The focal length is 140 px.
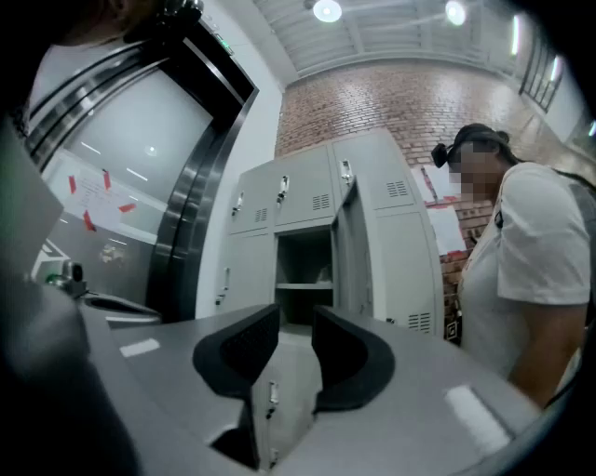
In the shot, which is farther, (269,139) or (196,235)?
(269,139)

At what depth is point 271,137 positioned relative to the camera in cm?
141.8

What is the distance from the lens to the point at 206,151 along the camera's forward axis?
2.743 feet

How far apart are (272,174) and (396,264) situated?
0.70m

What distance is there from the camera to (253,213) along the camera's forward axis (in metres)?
0.68

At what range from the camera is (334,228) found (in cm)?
48.1

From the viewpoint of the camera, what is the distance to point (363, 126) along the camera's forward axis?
1.10 meters

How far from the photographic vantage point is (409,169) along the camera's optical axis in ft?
1.42

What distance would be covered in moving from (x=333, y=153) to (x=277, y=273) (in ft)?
1.97

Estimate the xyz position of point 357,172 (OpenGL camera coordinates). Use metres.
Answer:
(0.240, 0.260, -0.521)

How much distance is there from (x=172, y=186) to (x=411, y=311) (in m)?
1.21

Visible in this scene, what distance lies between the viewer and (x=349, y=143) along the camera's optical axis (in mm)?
582

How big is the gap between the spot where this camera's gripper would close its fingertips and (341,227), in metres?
0.30

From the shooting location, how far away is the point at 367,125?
1.09 metres

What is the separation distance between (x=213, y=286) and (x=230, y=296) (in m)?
0.12

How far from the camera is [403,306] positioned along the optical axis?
32.3 cm

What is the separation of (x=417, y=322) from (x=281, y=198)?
0.68 metres

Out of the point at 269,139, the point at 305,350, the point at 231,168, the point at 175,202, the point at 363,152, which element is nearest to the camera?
the point at 305,350

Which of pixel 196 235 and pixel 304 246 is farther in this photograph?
pixel 304 246

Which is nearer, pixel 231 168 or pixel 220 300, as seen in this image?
pixel 220 300

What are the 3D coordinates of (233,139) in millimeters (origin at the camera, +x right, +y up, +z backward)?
(-456, 676, -823)

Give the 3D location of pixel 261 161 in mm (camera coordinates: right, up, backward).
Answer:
(-338, 682, -1172)

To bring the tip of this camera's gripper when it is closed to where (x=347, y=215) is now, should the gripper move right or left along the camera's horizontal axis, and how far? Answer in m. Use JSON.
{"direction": "right", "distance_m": 0.134}

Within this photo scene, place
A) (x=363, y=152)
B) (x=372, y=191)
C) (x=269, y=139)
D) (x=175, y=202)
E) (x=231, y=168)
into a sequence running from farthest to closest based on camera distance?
(x=269, y=139) > (x=231, y=168) > (x=175, y=202) > (x=363, y=152) > (x=372, y=191)

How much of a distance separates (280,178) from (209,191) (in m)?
0.39

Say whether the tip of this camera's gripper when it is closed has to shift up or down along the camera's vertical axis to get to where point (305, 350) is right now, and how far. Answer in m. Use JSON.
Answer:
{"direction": "down", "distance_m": 0.319}

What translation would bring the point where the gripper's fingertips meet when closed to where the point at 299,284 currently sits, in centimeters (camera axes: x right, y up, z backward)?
(1.1, -11.7, -36.5)
